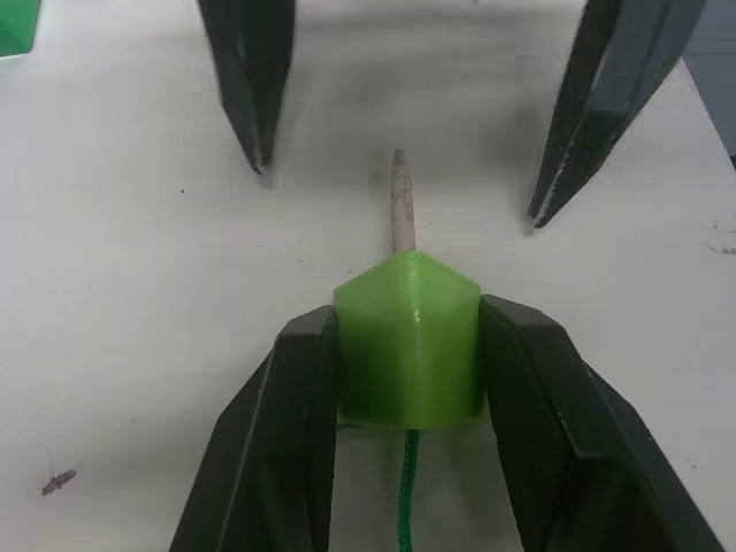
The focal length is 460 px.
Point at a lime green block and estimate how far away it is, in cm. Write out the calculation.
Position in the image: (407, 313)
Edges: (405, 252), (412, 428)
Size in pixels = √((412 − 405)² + (428 − 252)²) = 176 px
Real size ≈ 3.1 cm
Distance from the camera = focal length × real size ÷ size in pixels = 460 × 3.1 ÷ 176 = 8.1 cm
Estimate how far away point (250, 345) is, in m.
0.100
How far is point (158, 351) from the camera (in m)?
0.101
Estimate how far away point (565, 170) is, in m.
0.092
